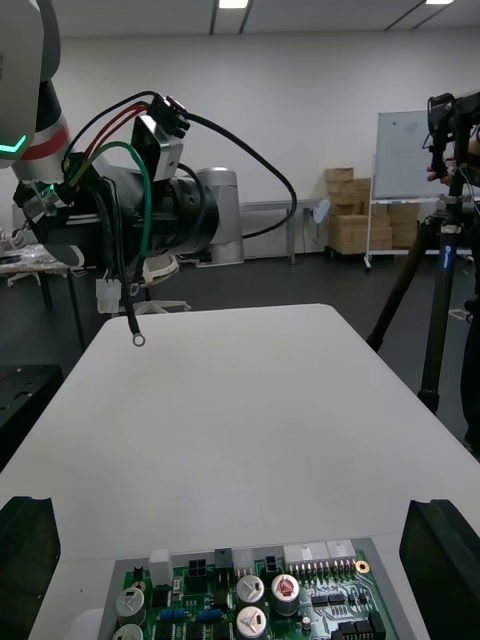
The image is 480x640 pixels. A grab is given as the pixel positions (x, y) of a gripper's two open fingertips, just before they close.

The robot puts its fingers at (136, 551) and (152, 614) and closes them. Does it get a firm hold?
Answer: No

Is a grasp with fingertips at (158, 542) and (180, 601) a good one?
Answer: Yes

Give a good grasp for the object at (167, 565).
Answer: [[135, 573], [189, 575]]

